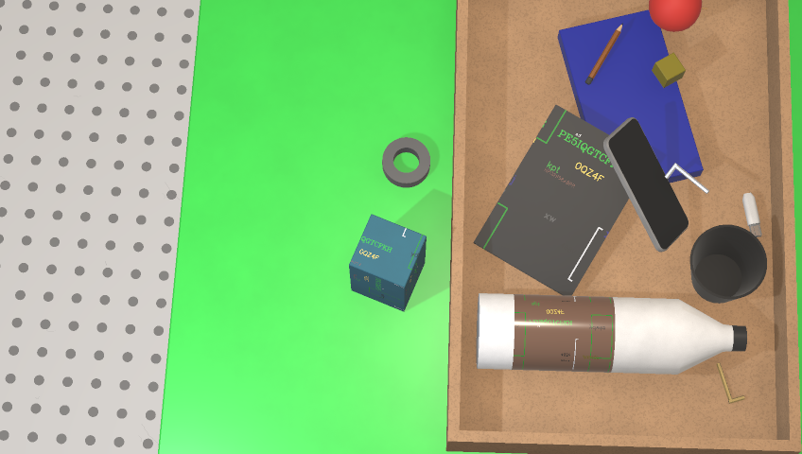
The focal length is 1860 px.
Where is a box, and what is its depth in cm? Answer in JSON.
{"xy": [630, 87], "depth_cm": 226.6}
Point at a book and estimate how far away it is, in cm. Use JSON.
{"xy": [557, 204], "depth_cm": 221.9}
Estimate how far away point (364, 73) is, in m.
2.302
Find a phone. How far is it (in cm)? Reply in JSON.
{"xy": [646, 183], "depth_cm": 219.1}
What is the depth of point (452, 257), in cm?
216.1
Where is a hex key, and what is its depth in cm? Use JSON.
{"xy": [686, 175], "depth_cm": 220.5}
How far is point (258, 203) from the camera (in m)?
2.256
